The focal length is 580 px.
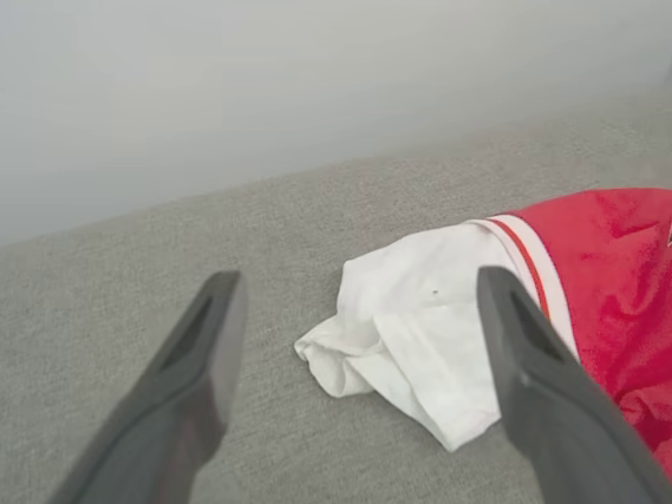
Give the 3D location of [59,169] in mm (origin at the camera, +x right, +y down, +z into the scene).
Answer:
(-239, -72, 509)

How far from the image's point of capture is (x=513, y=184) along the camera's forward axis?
0.375m

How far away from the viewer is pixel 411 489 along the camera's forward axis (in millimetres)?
253

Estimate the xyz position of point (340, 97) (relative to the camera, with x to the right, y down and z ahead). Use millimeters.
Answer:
(4, -152, 557)

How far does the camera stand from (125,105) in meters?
0.486

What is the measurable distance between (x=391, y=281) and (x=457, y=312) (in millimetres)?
39

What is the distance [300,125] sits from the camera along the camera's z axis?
565mm

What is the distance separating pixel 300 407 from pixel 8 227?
15.19 inches

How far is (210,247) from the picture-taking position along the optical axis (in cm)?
36.2

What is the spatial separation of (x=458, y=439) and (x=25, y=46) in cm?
40.3

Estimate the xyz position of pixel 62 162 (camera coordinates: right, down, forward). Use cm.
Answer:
(-23.6, -7.8, 50.6)

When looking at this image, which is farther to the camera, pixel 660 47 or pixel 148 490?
pixel 660 47

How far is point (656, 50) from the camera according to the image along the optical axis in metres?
0.669

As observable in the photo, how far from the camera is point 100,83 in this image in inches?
18.28

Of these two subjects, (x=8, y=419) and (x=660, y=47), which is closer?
(x=8, y=419)

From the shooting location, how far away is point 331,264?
0.340 m

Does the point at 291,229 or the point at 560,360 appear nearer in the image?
the point at 560,360

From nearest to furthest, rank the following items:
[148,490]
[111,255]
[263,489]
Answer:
[148,490] < [263,489] < [111,255]

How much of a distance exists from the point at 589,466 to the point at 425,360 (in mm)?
186

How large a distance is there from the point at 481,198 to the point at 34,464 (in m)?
0.279

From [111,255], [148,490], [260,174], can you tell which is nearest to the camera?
[148,490]

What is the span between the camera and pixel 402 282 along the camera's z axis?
10.96 inches

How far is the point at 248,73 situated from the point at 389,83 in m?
0.145
